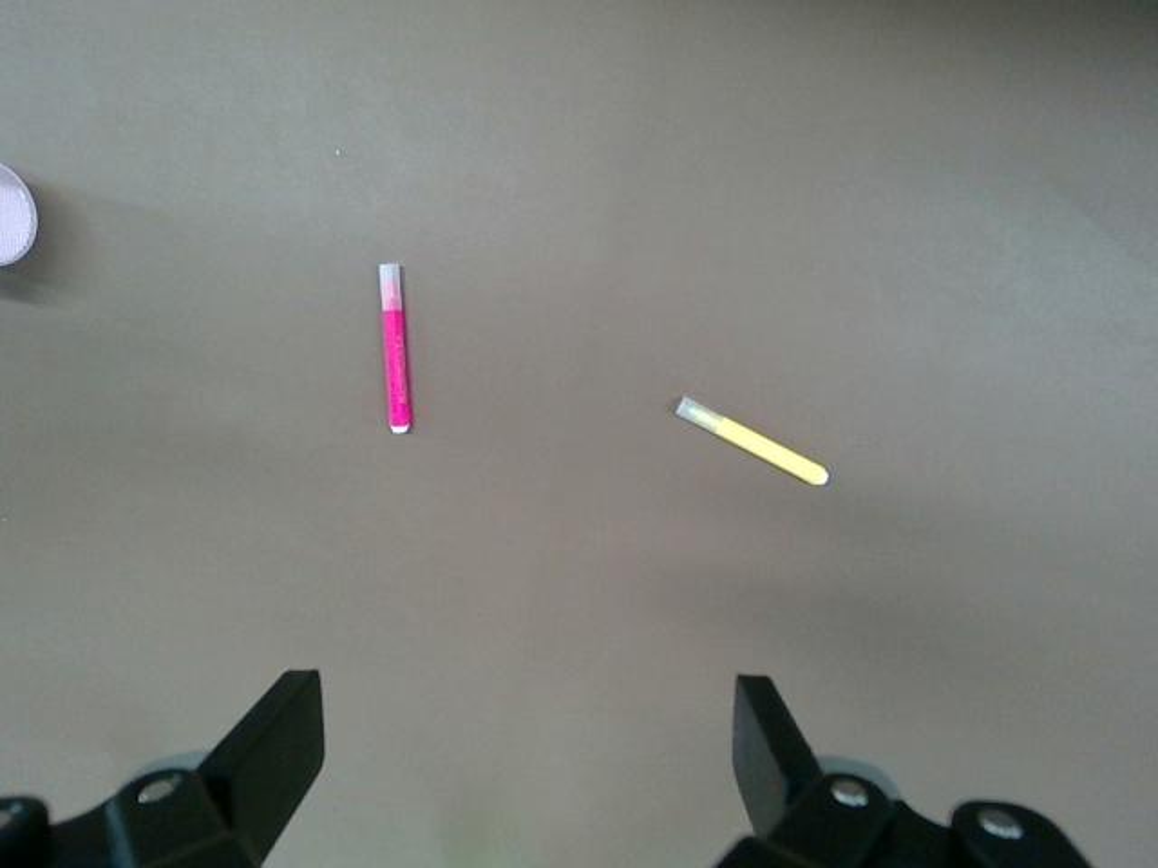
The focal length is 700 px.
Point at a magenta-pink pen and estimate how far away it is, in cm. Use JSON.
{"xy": [388, 272], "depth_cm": 53.8}
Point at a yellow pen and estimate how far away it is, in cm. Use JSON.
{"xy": [697, 415], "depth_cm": 55.4}
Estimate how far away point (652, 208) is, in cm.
52.8
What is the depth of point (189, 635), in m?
0.616
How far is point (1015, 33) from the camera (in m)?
0.494
